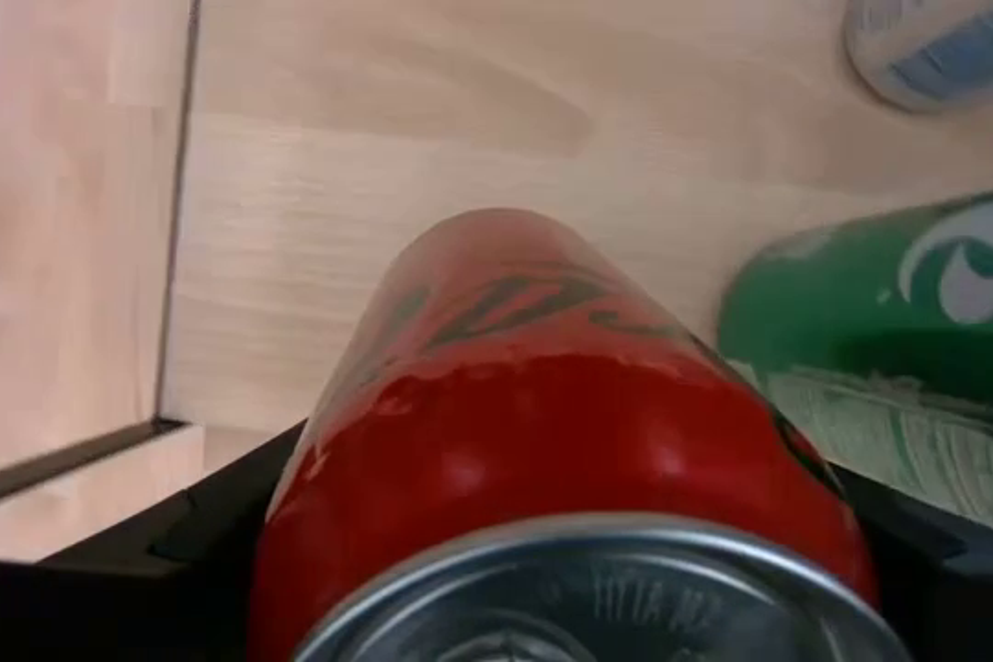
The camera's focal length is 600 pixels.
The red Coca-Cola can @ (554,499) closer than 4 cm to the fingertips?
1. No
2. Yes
1
